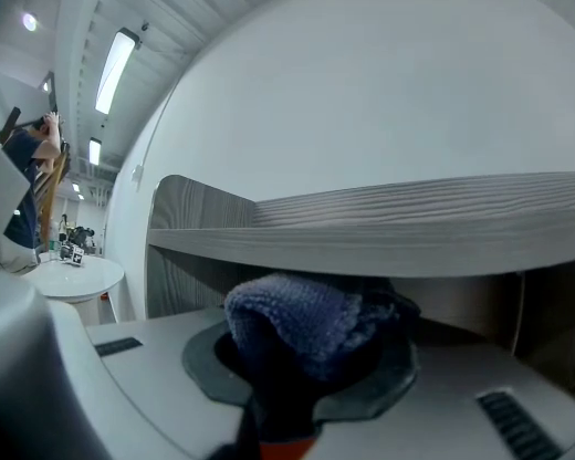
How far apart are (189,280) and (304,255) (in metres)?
0.147

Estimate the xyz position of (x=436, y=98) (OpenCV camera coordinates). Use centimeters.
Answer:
(17.9, -15.9, 12.1)

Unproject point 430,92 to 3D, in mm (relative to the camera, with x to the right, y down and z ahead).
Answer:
(177, -172, 124)

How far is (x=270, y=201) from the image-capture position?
0.216m

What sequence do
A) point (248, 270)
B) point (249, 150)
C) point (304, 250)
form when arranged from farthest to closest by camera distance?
point (249, 150) → point (248, 270) → point (304, 250)

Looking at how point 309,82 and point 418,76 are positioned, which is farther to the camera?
point 309,82

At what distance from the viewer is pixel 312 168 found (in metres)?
0.207

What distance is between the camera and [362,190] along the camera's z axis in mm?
157

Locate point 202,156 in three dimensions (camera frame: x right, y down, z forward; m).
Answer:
(-0.218, -0.181, 0.382)

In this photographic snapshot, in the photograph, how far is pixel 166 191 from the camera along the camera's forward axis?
134 millimetres

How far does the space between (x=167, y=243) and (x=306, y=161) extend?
18.5cm

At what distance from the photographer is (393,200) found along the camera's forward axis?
0.138m

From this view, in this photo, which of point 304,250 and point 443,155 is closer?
point 304,250

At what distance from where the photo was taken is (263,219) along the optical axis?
21.5 cm

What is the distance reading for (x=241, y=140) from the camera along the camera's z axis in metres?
0.301

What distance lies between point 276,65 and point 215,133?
0.224 m

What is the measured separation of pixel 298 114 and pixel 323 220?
188 millimetres

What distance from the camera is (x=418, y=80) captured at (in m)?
0.131

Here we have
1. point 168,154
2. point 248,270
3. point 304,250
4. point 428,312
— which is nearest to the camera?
point 304,250

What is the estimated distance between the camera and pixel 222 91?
1.332 ft

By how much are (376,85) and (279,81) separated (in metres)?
0.211

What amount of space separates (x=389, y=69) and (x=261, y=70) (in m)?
0.322

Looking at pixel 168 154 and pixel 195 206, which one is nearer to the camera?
pixel 195 206
